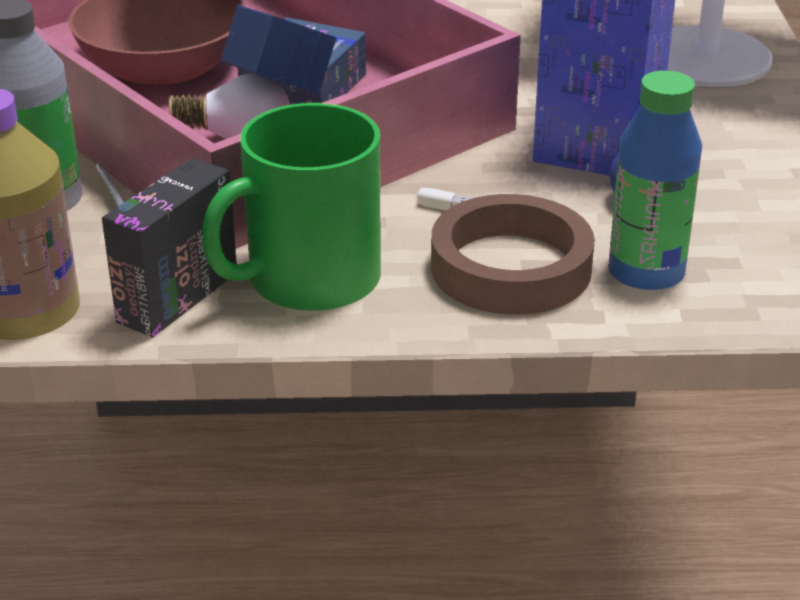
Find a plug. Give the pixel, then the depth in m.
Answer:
(438, 199), 0.965 m

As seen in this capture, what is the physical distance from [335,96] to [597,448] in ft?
3.17

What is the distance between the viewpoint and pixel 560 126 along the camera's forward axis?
39.41 inches

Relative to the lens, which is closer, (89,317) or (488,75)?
(89,317)

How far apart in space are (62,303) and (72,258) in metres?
0.03

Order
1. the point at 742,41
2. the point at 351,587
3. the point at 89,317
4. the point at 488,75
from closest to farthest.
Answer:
the point at 89,317 → the point at 488,75 → the point at 742,41 → the point at 351,587

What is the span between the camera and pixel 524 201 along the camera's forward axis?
93.5cm

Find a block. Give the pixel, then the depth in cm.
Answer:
(278, 49), 97.7 cm

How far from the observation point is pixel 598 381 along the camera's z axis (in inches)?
33.62

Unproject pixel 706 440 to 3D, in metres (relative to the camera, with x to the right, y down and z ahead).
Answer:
(0.409, 0.187, 1.946)

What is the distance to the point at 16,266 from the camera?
32.51 inches

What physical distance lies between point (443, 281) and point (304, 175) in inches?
4.71

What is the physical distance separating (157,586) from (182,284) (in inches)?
37.32

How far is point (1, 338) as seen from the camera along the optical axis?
33.60 inches

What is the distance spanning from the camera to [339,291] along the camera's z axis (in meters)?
0.87

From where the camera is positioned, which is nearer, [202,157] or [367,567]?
[202,157]

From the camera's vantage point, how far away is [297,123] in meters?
0.89

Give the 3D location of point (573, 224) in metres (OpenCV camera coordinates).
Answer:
(0.108, -0.047, 0.912)

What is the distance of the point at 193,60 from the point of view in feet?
3.53
